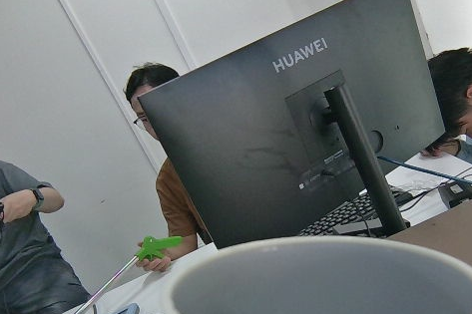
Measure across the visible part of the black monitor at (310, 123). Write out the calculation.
Real size ≈ 31.1 cm
Opposite edges: (269, 35), (346, 199)
Size in the image = √((346 − 269)² + (199 − 35)²) = 181 px
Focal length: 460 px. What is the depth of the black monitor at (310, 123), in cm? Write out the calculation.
Distance from the camera = focal length × real size / size in the image = 460 × 31.1 / 181 = 79.0 cm
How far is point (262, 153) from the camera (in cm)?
75.7
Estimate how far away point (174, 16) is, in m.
2.347
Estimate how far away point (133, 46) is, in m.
2.372
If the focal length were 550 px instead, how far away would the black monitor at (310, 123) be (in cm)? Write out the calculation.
Distance from the camera = focal length × real size / size in the image = 550 × 31.1 / 181 = 94.5 cm
